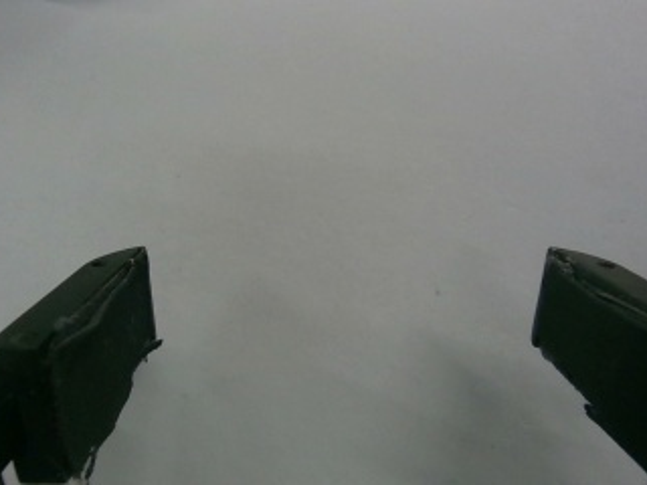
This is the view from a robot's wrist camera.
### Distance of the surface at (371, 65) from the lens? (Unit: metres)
0.188 m

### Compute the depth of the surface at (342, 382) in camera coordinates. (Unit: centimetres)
11.8 cm

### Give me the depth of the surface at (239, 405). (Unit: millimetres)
113 mm

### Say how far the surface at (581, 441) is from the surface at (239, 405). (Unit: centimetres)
8.9 cm

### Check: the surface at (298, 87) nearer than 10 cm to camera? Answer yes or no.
no

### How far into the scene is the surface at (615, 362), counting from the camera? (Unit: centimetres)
7.5 cm

